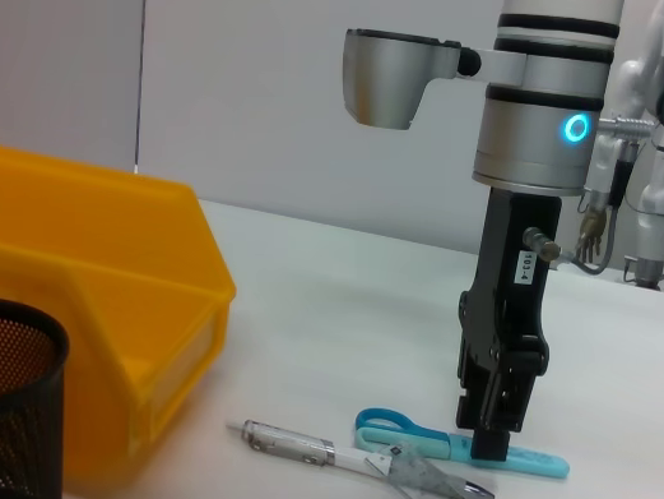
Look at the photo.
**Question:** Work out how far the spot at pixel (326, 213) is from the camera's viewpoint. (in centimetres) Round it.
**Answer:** About 81 centimetres.

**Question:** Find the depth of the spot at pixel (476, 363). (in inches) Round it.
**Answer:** About 16 inches.

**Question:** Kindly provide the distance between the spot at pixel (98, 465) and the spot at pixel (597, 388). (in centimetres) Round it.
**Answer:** About 35 centimetres.

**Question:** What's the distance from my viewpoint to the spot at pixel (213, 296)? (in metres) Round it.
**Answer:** About 0.46 metres.

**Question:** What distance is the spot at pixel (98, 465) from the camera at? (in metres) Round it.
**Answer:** About 0.37 metres.

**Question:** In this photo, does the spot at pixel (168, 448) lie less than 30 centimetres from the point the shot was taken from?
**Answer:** No.

